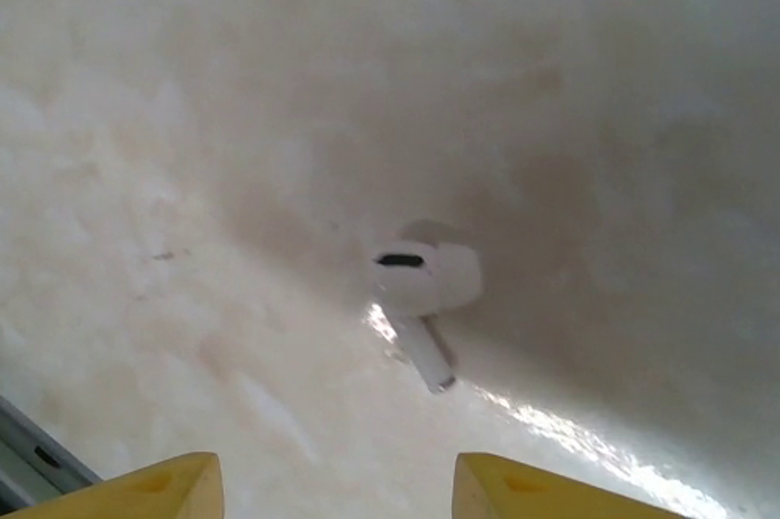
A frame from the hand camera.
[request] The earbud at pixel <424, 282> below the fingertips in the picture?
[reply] No.
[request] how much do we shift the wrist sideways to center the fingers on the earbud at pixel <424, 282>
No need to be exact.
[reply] About 2 centimeters right.
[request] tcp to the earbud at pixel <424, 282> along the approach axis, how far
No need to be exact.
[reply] Around 5 centimeters forward.
